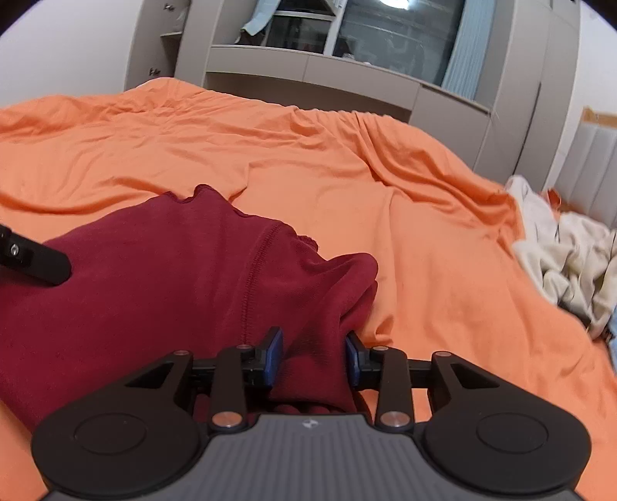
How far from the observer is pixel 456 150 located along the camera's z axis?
4.744ft

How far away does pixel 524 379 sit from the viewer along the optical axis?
20.0cm

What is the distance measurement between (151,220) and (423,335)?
25.0 centimetres

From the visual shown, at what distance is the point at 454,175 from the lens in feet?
2.035

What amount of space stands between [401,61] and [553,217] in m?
2.093

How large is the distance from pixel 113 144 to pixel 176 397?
72.6 cm

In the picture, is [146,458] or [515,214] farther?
[515,214]

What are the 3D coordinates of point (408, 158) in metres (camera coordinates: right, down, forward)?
(0.248, -0.281, 0.666)

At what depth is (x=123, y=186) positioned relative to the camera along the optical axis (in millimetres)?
356

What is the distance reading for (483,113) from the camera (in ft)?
4.201

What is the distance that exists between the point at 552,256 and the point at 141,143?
0.929m

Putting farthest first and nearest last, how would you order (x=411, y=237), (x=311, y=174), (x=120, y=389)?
(x=311, y=174) > (x=411, y=237) > (x=120, y=389)

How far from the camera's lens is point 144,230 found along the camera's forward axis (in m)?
0.179

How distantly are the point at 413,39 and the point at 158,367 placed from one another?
275.9 cm

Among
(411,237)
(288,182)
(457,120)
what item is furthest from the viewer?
(457,120)

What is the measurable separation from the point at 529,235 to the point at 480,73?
1.828m

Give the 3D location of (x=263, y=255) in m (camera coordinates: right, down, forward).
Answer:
(-0.033, -0.009, 0.195)

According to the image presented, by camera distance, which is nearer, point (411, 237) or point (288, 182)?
point (411, 237)

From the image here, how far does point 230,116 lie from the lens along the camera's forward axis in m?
0.835

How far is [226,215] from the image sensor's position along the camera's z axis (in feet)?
0.755

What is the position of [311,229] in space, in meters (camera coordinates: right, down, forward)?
(-0.001, -0.049, 0.358)

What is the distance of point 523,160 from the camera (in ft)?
4.352

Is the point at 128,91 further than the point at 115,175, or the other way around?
the point at 128,91
